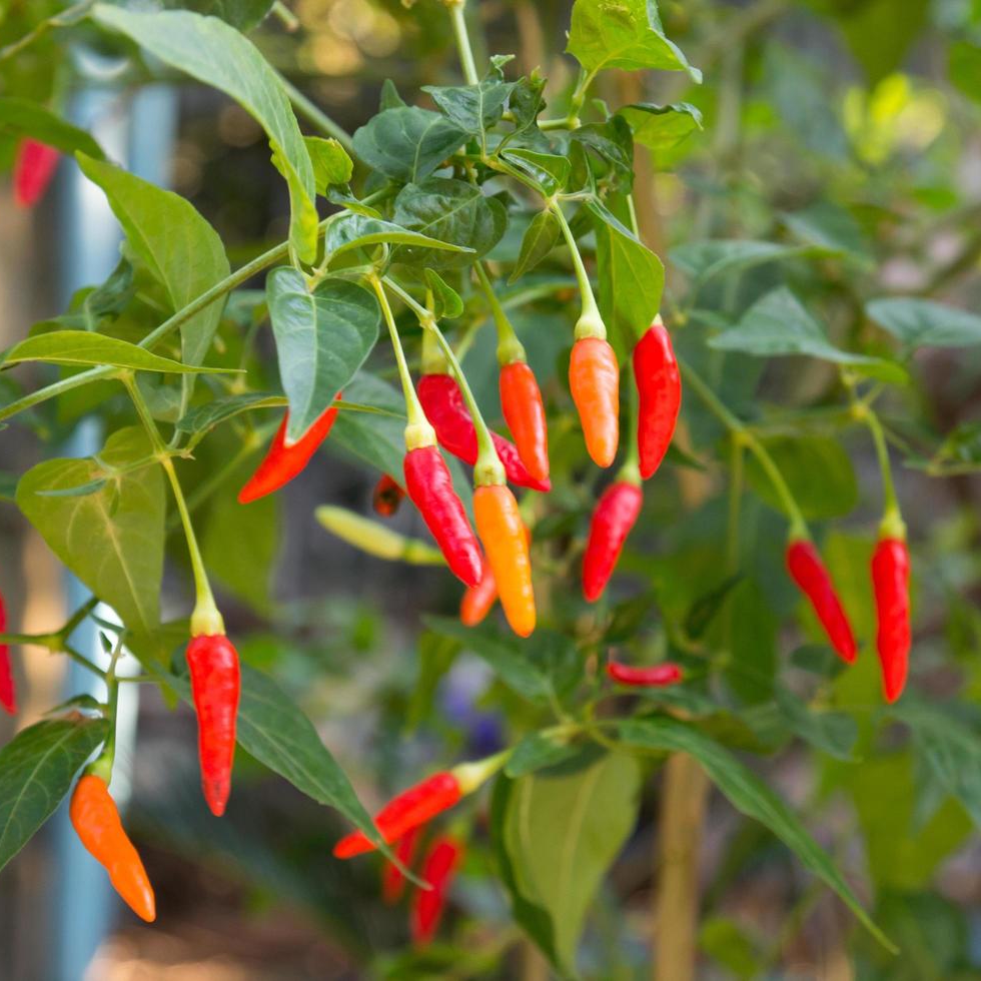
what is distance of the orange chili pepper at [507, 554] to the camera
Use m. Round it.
0.33 m
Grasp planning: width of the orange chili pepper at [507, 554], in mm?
7 mm
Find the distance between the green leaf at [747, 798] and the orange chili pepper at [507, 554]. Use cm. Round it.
8 cm
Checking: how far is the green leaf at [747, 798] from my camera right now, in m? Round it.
0.38 m
